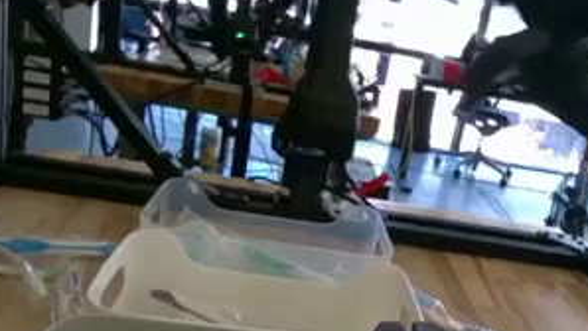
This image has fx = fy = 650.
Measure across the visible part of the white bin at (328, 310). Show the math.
Real span: about 20.4 cm
Edges: (102, 267), (417, 307)
Span in the image = sqrt((417 - 102)^2 + (307 - 267)^2) = 318 px
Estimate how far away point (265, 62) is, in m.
1.922
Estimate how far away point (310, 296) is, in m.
0.482
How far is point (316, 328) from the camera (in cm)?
48.5
